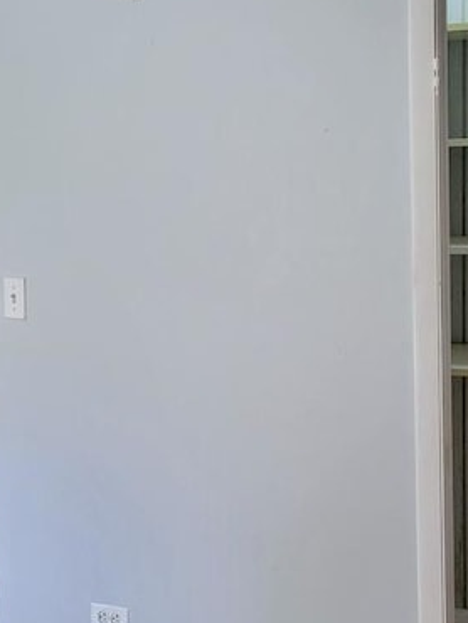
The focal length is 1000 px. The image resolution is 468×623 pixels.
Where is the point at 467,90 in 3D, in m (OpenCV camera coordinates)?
(0.73, -0.69, 3.05)

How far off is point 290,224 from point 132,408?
0.69m

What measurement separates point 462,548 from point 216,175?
5.02 feet

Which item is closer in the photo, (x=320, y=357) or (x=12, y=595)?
(x=320, y=357)

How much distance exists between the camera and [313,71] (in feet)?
7.91

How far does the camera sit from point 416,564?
2.49 metres

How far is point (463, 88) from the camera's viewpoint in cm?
305

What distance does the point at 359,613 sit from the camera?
8.43 ft

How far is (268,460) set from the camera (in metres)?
2.61

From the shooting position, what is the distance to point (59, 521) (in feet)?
9.51

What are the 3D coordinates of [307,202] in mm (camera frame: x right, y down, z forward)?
(183, -272, 2473)

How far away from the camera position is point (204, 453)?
268 centimetres

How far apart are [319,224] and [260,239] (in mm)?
163

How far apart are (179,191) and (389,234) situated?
22.6 inches

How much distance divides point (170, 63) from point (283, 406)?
931 mm

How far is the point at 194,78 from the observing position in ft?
8.33

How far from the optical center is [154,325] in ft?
8.84

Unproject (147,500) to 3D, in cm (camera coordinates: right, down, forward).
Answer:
(-23, 51, 277)

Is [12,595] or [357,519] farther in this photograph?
[12,595]

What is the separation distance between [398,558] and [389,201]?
0.89 m
